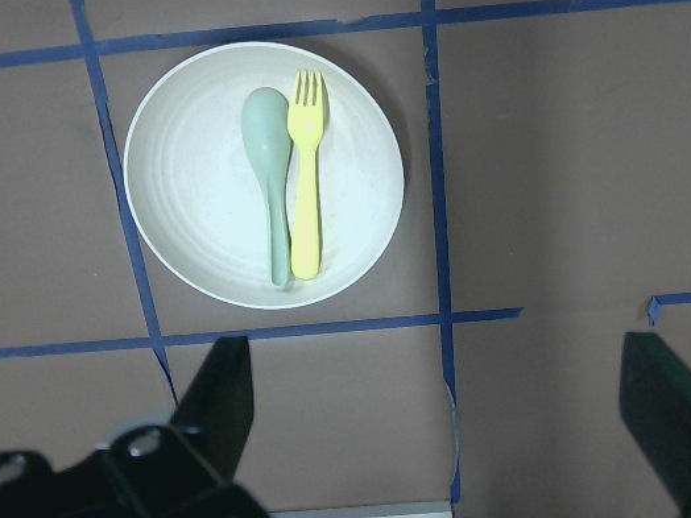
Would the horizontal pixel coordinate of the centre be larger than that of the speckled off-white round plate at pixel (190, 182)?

yes

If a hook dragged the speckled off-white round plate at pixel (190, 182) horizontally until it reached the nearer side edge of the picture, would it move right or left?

left

